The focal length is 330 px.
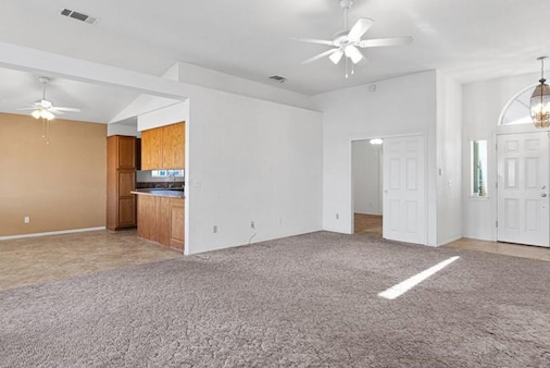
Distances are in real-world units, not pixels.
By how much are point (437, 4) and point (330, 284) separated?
3.45 metres

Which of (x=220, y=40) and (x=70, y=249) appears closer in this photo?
(x=220, y=40)

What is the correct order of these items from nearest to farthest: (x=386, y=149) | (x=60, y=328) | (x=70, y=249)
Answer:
(x=60, y=328)
(x=70, y=249)
(x=386, y=149)

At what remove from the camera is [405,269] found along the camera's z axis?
4634 mm

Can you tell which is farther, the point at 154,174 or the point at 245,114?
the point at 154,174

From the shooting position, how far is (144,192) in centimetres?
677

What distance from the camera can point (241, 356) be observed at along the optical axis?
94.0 inches

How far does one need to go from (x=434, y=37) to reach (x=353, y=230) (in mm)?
4263

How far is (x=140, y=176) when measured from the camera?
26.2ft

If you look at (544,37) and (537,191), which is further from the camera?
(537,191)

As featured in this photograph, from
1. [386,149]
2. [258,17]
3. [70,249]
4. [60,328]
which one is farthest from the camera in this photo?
[386,149]

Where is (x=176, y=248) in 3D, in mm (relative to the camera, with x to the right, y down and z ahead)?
(-1745, 1134, 5737)

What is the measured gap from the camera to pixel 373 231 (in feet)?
25.3

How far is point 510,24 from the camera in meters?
4.26

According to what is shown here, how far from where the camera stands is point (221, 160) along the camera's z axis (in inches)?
227

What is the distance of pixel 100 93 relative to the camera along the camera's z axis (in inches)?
244

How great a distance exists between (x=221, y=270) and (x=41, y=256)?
3150 mm

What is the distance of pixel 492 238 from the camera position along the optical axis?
6.71 metres

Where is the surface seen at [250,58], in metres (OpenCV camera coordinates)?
(-0.42, -2.12, 5.41)

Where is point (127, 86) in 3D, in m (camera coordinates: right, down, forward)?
(-2.17, -1.43, 4.65)

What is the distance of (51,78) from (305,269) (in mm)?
5293

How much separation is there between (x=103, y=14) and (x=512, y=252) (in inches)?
284

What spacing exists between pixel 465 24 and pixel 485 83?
305cm
